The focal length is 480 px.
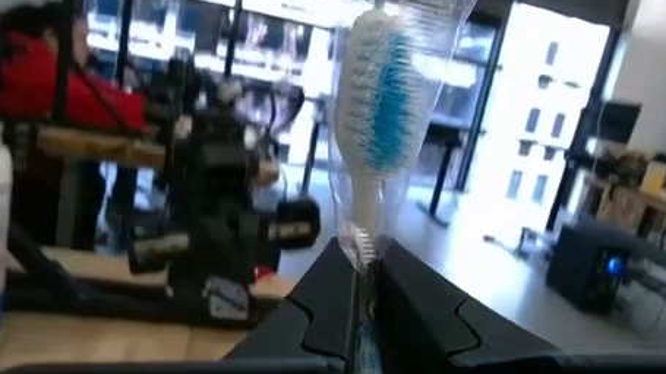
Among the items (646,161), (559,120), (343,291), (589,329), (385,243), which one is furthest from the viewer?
(559,120)

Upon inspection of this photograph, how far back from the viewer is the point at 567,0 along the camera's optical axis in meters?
4.593

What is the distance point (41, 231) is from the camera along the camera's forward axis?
161.9 cm

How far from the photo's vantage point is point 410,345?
75mm

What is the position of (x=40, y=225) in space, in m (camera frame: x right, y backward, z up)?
(-1.008, -1.613, -0.134)

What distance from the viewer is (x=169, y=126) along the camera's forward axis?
157.1cm

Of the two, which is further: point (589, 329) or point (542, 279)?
point (542, 279)

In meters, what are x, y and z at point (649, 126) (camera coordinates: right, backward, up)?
(3.118, -4.698, 0.600)

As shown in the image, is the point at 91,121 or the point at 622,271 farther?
the point at 622,271

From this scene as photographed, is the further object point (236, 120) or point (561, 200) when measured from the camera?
point (561, 200)

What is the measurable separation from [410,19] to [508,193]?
530.9 centimetres

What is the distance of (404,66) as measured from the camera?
0.093 meters

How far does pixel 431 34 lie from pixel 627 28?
5.504 meters

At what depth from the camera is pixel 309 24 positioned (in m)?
4.158

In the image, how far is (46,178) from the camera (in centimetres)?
157.5

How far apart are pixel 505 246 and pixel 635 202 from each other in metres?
0.974

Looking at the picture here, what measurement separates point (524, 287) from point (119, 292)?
3.002 m

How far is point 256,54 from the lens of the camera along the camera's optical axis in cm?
412.5

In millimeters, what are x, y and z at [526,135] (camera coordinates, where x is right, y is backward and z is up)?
(2000, -4947, 540)

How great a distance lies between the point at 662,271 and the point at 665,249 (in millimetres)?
230

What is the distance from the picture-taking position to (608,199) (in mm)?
3415

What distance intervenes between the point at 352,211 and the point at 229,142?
1.249ft

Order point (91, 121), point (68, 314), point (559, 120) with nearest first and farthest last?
point (68, 314)
point (91, 121)
point (559, 120)
